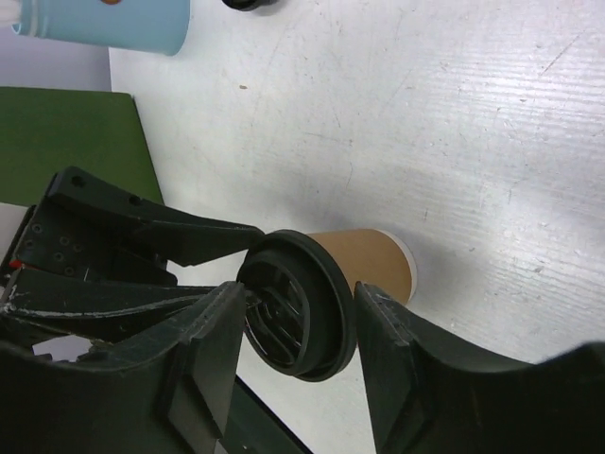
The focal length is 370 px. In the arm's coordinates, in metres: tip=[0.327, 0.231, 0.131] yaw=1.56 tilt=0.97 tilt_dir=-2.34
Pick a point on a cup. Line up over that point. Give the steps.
Cup: pixel (373, 260)
Where the gripper would land: (443, 218)
Gap right in the picture: about -0.020 m
Gap up in the picture: about -0.021 m
Picture right, in the arm's axes = (cos(yaw), sin(yaw)) = (cos(1.56), sin(1.56)) = (0.011, 1.000)
Picture up, in the arm's axes = (-sin(yaw), cos(yaw)) = (-1.000, 0.011)
Move = gap right * picture right + gap up * picture up = -0.020 * (0.011, 1.000) + (-0.021) * (-1.000, 0.011) = (0.021, -0.020) m
Target = tip + move = (0.327, 0.231) + (0.021, -0.020) = (0.348, 0.211) m
Length of the move = sqrt(0.021^2 + (-0.020)^2) = 0.029 m
Lined up already (within 0.02 m)? 0.029 >= 0.02, so no
